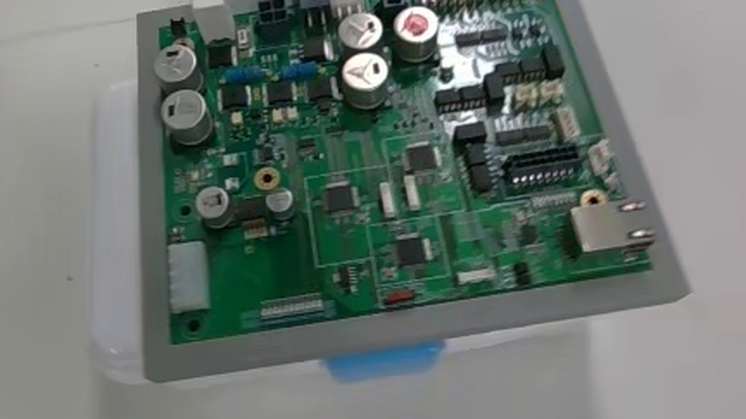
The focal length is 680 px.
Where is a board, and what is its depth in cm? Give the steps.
Location: (444, 237)
Endpoints: (165, 185), (598, 117)
Span in the image = sqrt((598 - 165)^2 + (185 - 117)^2) = 438 px
Physical span ≈ 17.2 cm
Depth = focal length * physical span / span in the image = 680 * 17.2 / 438 = 26.7 cm
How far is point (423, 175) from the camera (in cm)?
26.2
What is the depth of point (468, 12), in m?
0.29
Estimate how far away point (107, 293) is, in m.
0.29
